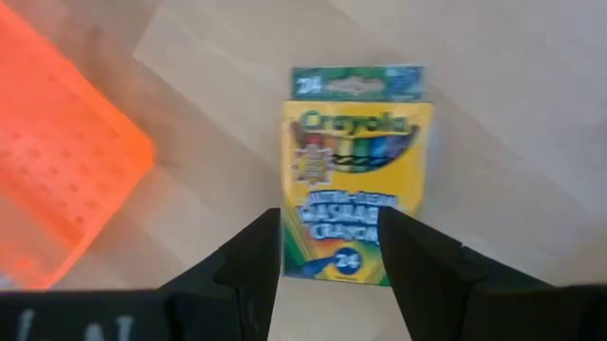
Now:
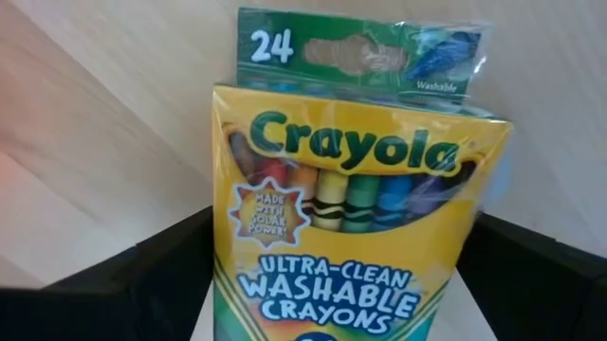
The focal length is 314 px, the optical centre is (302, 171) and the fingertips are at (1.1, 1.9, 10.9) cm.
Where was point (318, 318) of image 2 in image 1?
[345, 236]
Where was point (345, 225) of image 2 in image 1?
[354, 168]
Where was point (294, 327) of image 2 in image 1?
[332, 244]
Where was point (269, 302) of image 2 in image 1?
[316, 226]
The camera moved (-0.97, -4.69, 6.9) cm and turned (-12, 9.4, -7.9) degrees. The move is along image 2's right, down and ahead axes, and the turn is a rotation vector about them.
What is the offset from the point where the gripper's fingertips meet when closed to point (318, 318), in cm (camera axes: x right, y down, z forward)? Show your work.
In image 1: (345, 236)
Lens distortion: small
Without the rotation = (345, 236) rotated by (12, -9.4, 7.9) degrees = (288, 171)
Parallax in y = 171 - 318 = -147 px
Pixels from centre = 171 - 171 = 0 px
Depth = (focal length × move down - pixels from centre × move ahead) / parallax = (314 × (-4.69) - 0 × 6.9) / (-147) = (-1472.66 - 0) / (-147) = -1472.66 / (-147) = 10.0 cm
Right of the camera = (x - centre x) × depth / focal length = (318 - 302) × 10.0 / 314 = 0.5 cm
Down from the camera = (y - centre y) × depth / focal length = (318 - 171) × 10.0 / 314 = 4.7 cm
From the fingertips = (right, down, depth) - fingertips = (0.5, 4.7, 10.0) - (1.1, 1.9, 10.9) = (-0.6, 2.8, -0.9) cm
Would closing now pinch that exact spot? no
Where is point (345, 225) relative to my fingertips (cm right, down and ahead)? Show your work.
In image 1: (354, 168)
Lens distortion: small
Without the rotation = (354, 168) rotated by (12, -9.4, 7.9) degrees = (307, 105)
Parallax in y = 105 - 225 = -120 px
Pixels from centre = 105 - 171 = -66 px
Depth = (focal length × move down - pixels from centre × move ahead) / parallax = (314 × (-4.69) - (-66) × 6.9) / (-120) = (-1472.66 - (-455.4)) / (-120) = -1017.26 / (-120) = 8.5 cm
Right of the camera = (x - centre x) × depth / focal length = (345 - 302) × 8.5 / 314 = 1.2 cm
Down from the camera = (y - centre y) × depth / focal length = (225 - 171) × 8.5 / 314 = 1.5 cm
From the fingertips = (right, down, depth) - fingertips = (1.2, 1.5, 8.5) - (1.1, 1.9, 10.9) = (0.1, -0.4, -2.4) cm
Would closing now pinch that exact spot? maybe
